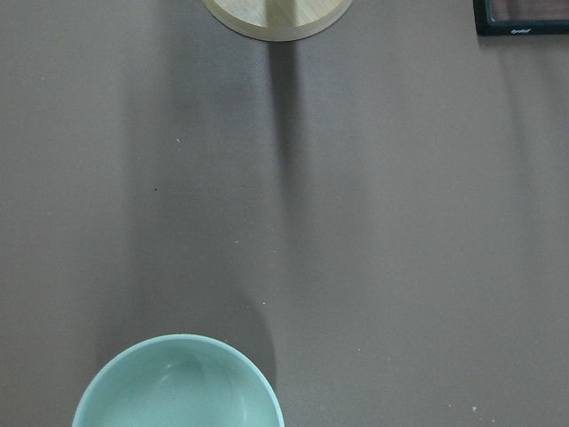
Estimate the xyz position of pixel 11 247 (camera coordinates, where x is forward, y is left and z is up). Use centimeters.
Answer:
(32.3, 21.6, -2.8)

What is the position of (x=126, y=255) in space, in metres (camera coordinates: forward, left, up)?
(0.326, 0.126, -0.034)

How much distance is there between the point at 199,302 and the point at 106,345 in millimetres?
78

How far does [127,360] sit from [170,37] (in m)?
0.258

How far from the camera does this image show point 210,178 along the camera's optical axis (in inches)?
13.22

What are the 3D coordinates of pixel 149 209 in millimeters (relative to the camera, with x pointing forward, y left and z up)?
(331, 109, 2)

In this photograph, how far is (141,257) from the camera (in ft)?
1.070

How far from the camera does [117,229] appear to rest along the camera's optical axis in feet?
1.076

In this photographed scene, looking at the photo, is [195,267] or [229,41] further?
[229,41]

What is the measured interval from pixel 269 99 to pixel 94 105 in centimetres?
14.5

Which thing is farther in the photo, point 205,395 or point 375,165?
point 375,165

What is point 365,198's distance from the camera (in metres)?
0.339

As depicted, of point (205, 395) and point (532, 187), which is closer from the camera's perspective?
point (205, 395)

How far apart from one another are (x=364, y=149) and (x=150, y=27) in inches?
8.24

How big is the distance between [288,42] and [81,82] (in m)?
0.176

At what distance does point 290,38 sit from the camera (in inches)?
13.80

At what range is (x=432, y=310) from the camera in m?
0.330

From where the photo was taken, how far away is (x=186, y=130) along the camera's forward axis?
340mm

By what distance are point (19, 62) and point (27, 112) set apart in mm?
44

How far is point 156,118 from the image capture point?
34.0 cm

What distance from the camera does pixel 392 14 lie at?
35.9 cm
